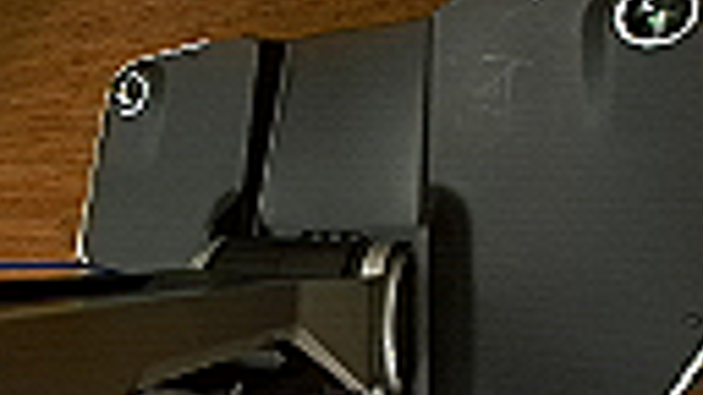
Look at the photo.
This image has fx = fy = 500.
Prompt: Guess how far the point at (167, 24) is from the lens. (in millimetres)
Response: 906 mm.

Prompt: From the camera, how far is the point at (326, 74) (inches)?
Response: 21.6 in.

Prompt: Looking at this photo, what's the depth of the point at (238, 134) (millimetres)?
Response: 520 mm.

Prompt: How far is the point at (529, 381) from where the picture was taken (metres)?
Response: 0.375 m.

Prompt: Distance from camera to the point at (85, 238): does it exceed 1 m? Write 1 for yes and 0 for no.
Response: 0

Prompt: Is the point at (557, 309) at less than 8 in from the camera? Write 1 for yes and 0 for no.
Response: 0

